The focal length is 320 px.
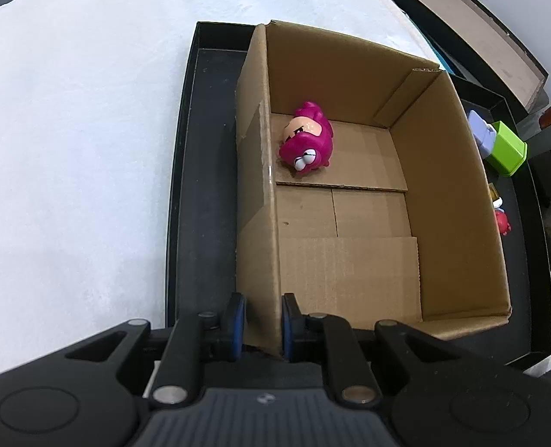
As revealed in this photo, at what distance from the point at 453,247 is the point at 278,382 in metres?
0.166

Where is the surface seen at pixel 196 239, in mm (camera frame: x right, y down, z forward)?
(-59, 12, 235)

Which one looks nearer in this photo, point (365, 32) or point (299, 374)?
point (299, 374)

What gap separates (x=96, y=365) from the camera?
0.203 ft

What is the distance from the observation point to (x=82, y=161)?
0.756 ft

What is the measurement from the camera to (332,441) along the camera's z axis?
0.046 meters

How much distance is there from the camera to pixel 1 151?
0.211 meters

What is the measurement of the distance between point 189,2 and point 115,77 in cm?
14.5

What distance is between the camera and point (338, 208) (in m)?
0.259

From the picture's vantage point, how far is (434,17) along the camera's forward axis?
1.402 feet

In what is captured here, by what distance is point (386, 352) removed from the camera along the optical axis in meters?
0.080

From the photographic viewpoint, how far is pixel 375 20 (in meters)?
0.376

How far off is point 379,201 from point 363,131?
6.8cm

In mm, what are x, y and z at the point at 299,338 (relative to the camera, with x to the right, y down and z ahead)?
(8, 37, 100)

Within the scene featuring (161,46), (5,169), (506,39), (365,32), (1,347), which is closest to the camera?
(1,347)

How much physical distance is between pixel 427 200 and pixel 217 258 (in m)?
0.176

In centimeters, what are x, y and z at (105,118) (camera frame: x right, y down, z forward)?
(-15.0, -9.4, 24.7)

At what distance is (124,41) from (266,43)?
7.73 inches

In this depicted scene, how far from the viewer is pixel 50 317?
0.622 feet

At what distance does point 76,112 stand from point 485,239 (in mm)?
349

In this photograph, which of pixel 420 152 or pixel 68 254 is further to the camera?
pixel 420 152

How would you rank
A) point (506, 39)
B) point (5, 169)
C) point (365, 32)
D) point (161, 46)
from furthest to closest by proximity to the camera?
point (506, 39)
point (365, 32)
point (161, 46)
point (5, 169)

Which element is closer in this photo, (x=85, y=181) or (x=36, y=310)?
(x=36, y=310)
